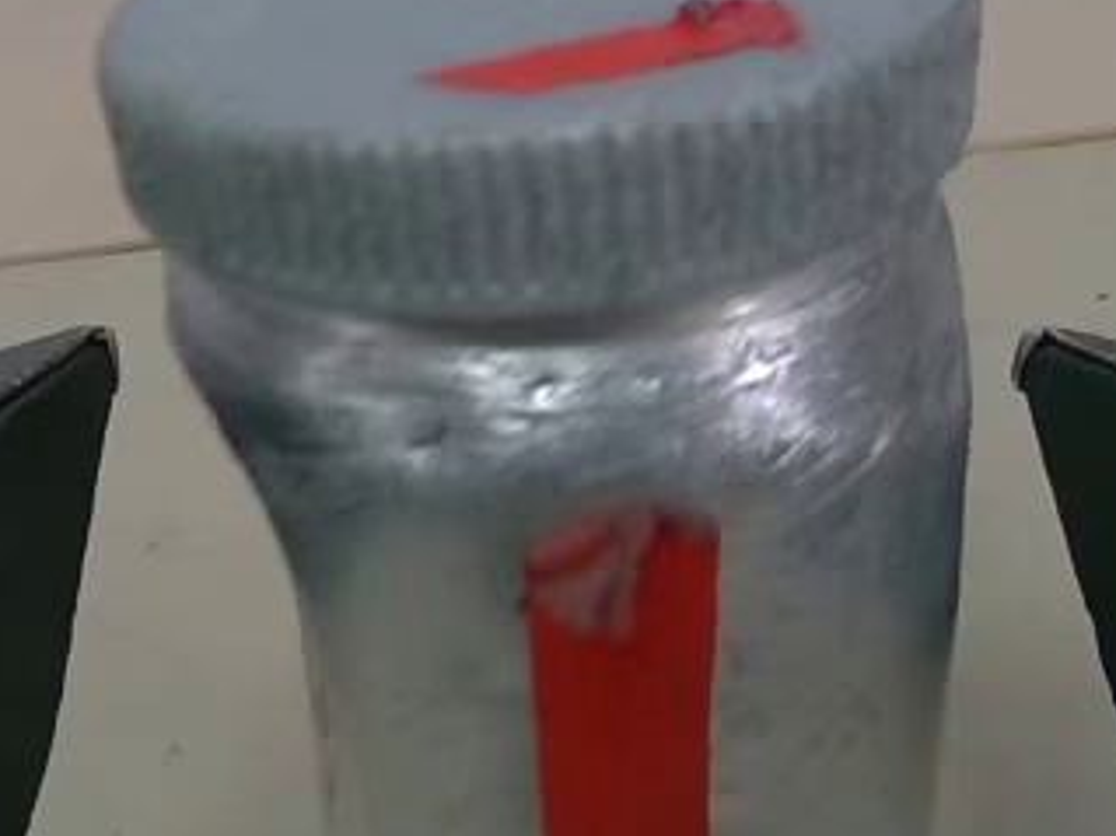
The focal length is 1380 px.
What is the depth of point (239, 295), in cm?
7.0
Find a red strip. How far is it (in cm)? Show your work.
Location: (701, 29)
Endpoints: (429, 81), (793, 12)
Apparent size = sqrt((793 - 429)^2 + (81 - 12)^2) = 370 px
Physical size ≈ 1.7 cm
Distance = focal length * physical size / apparent size = 1380 * 1.7 / 370 = 6.3 cm
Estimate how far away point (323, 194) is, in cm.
6.2
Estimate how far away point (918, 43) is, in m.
0.068
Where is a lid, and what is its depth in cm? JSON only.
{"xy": [320, 141], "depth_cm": 6.0}
